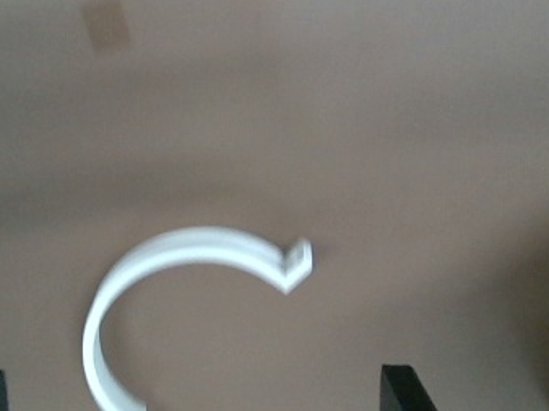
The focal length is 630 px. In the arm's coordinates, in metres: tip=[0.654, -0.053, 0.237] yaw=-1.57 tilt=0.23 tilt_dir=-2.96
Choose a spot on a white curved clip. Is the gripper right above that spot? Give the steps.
White curved clip: pixel (226, 247)
Going straight down, the gripper lands at: (204, 123)
Offset right in the image ≈ 0.012 m
Offset up in the image ≈ -0.081 m
Image right, in the arm's axes = (cos(yaw), sin(yaw)) = (cos(-1.57), sin(-1.57)) = (0.001, -1.000)
Image up, in the arm's axes = (-sin(yaw), cos(yaw)) = (1.000, 0.001)
Move = offset right * image right + offset up * image up = 0.012 * (0.001, -1.000) + (-0.081) * (1.000, 0.001) = (-0.081, -0.012) m
Goal = tip + move = (0.654, -0.053) + (-0.081, -0.012) = (0.573, -0.065) m
Length of the move = sqrt((-0.081)^2 + (-0.012)^2) = 0.082 m
Lined up (within 0.02 m)? 0.082 >= 0.02, so no
